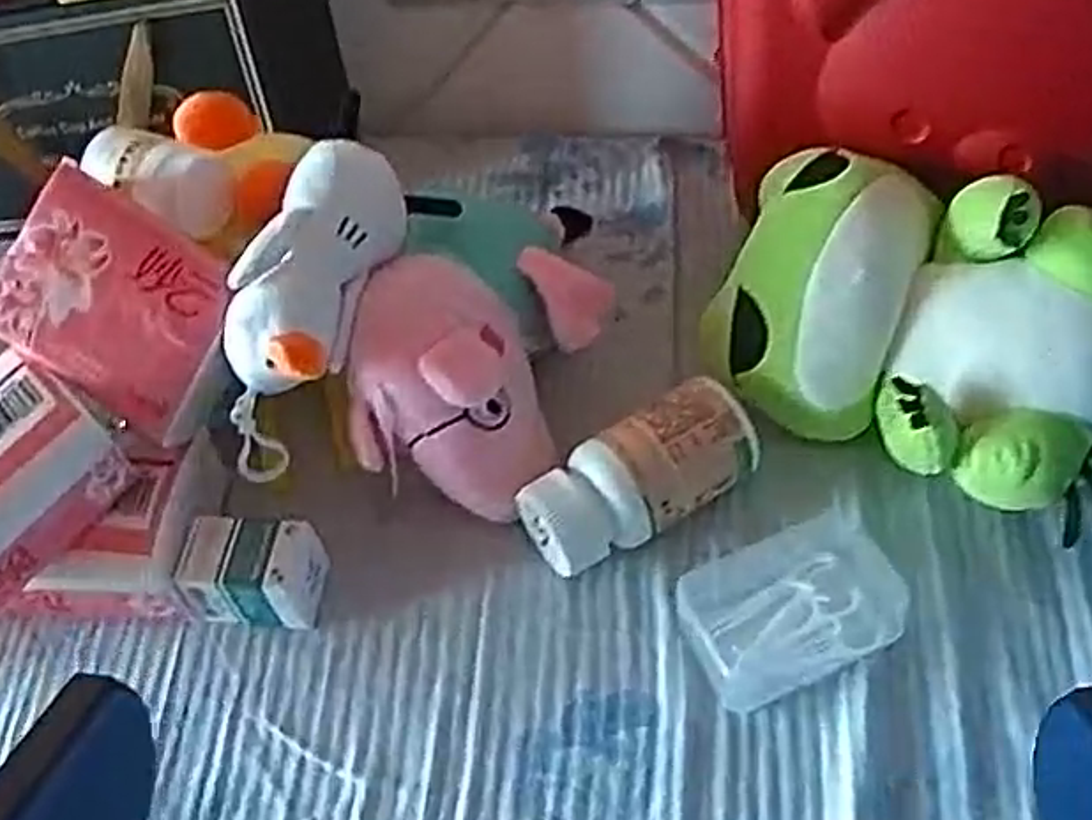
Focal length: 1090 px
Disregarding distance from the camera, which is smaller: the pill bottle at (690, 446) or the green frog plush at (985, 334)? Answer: the pill bottle
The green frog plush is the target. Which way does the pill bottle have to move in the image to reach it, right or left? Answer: right
